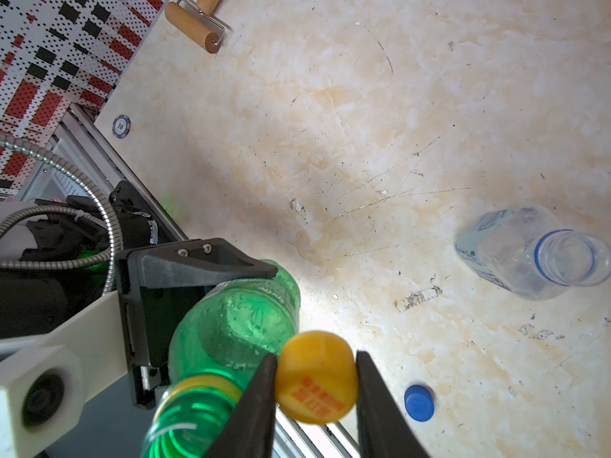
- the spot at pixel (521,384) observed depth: 268 millimeters
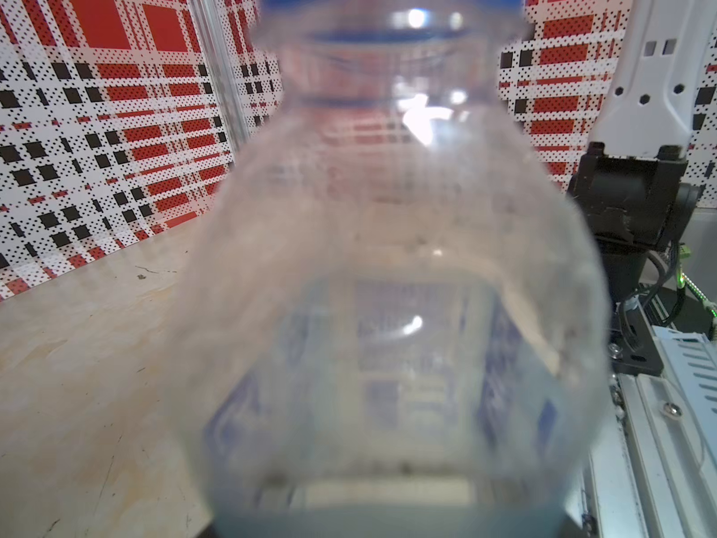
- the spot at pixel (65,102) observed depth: 554 millimeters
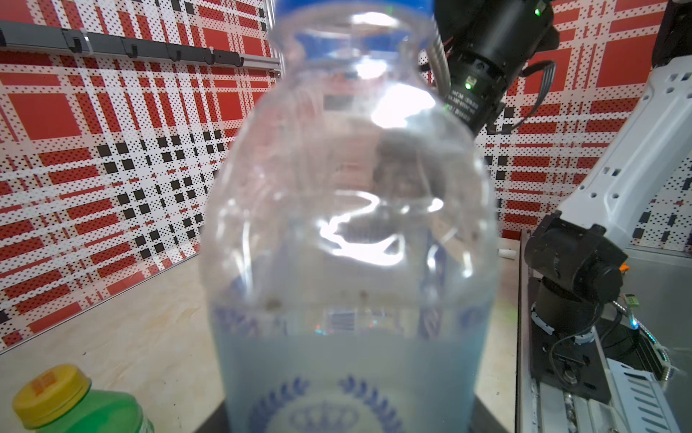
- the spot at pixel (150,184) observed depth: 601 millimeters
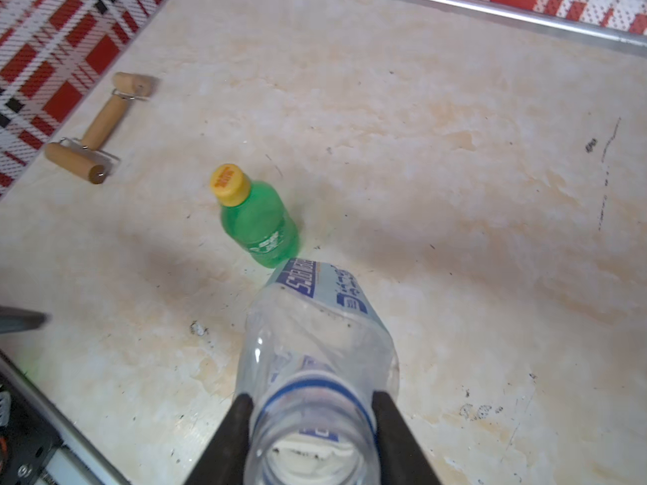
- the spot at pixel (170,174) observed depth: 482 millimeters
